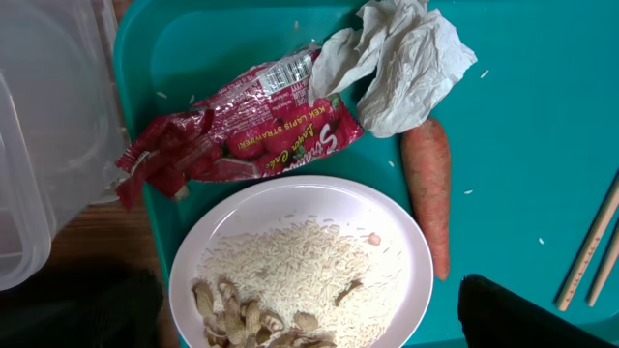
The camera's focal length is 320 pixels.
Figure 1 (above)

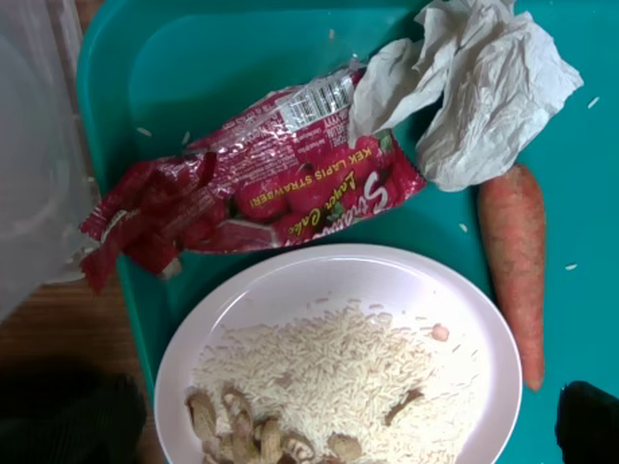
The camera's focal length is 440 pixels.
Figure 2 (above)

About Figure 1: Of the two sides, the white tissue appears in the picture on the right.
